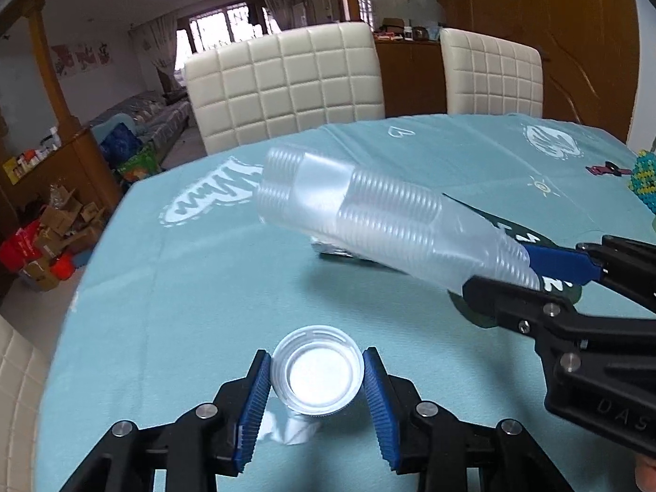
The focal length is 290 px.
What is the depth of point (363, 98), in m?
0.521
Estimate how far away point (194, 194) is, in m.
0.363
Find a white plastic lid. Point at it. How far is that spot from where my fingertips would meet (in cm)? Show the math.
Where the fingertips would meet: at (316, 357), depth ≈ 13.1 cm
White plastic lid: at (317, 362), depth ≈ 12.9 cm
Ahead = object depth - fingertip depth = 12.9 - 13.1 = -0.2 cm
Right of the fingertips ≈ 0.1 cm
Down from the fingertips ≈ 0.2 cm
Total distance = sqrt(ahead^2 + right^2 + down^2) = sqrt((-0.2)^2 + 0.1^2 + 0.2^2) = 0.3 cm
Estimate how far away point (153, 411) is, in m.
0.167
